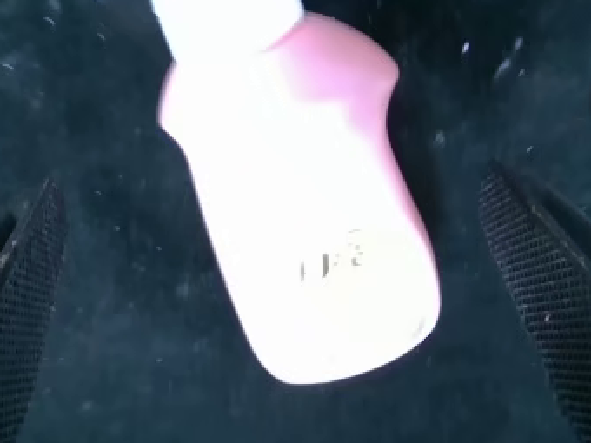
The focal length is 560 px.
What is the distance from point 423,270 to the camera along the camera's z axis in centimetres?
14.8

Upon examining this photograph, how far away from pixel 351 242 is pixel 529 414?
0.146 metres

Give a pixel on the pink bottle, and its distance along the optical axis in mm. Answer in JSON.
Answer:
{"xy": [294, 211], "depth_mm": 127}

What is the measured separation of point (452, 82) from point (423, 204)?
37 mm

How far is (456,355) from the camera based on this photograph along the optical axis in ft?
0.682

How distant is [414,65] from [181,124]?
63 millimetres

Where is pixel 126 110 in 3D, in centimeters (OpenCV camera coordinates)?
(-4.2, -2.7, 13.3)

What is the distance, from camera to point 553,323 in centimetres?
10.0

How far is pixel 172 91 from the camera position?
11.3cm

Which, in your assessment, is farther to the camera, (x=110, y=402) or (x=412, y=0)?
(x=110, y=402)

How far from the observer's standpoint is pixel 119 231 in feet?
0.498

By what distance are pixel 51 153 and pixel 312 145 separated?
66mm

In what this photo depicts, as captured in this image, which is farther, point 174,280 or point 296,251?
point 174,280

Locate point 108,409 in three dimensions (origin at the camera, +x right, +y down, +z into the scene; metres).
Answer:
(-0.065, 0.065, 0.189)

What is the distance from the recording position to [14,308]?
90mm

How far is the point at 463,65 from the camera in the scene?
0.147 m

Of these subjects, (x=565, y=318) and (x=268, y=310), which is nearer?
(x=565, y=318)

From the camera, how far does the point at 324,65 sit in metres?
0.113
